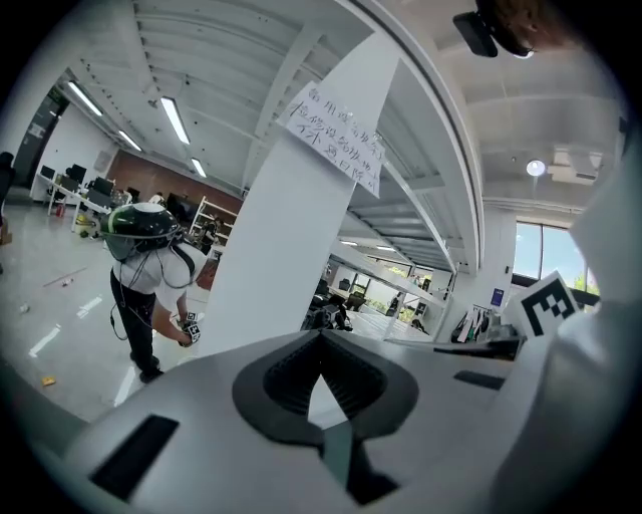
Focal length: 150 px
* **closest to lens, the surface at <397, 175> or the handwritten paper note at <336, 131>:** The handwritten paper note at <336, 131>
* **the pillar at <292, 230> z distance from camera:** 300 mm
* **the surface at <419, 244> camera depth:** 1247 mm
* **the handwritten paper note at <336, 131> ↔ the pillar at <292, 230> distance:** 262 mm
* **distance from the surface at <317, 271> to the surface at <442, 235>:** 3754 mm
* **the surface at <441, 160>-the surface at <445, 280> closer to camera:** The surface at <441, 160>
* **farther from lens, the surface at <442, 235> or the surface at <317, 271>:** The surface at <442, 235>
